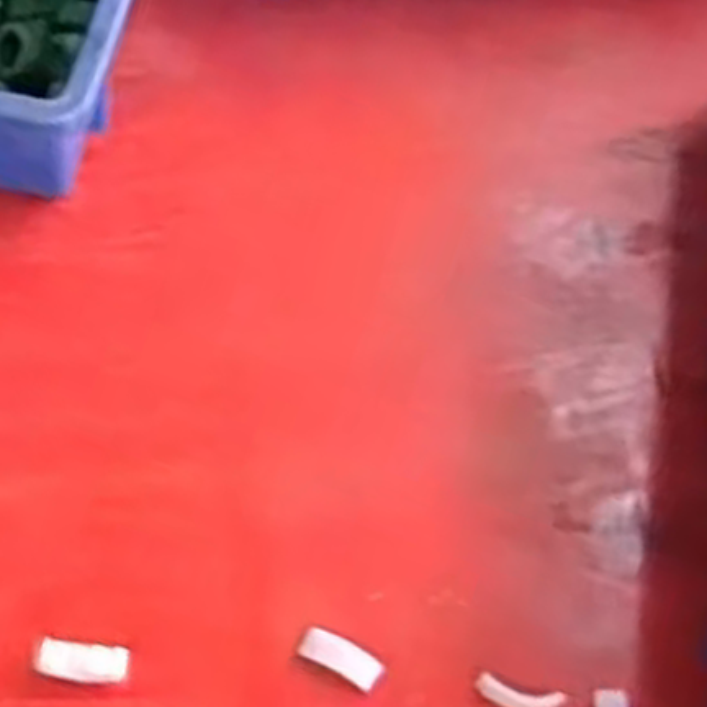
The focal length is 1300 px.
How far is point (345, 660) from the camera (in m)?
0.544
